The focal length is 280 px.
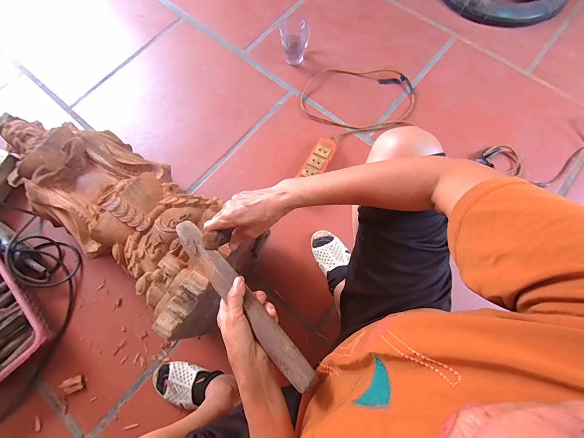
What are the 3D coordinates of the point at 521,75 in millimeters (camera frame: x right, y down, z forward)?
(746, -466, 917)

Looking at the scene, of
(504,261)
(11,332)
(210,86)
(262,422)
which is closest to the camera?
(504,261)

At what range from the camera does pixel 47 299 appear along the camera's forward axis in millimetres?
717

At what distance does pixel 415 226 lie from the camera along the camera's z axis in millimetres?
408

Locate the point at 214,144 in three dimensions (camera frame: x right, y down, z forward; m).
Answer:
(-0.236, -0.227, 0.863)

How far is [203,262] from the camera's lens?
468 mm

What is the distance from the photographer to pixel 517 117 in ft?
2.83

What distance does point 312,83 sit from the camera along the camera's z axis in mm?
915

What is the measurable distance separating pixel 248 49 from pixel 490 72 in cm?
81.6

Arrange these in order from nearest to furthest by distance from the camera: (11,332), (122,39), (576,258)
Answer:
(576,258) < (11,332) < (122,39)

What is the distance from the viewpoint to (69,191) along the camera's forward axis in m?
0.67

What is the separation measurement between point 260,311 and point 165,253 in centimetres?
26.5

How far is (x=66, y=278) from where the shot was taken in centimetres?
73.7

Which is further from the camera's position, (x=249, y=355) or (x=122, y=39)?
(x=122, y=39)

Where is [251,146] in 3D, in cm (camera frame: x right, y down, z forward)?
(-12.4, -22.3, 86.7)

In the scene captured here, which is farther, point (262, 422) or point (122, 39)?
point (122, 39)

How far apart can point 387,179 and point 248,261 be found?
0.41 meters

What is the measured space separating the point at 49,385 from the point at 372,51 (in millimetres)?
1328

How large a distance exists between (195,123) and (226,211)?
57.8 centimetres

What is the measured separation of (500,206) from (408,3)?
1.13 m

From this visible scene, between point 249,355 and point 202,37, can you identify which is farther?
point 202,37

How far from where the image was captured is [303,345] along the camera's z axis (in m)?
0.69

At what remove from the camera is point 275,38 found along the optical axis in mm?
1007
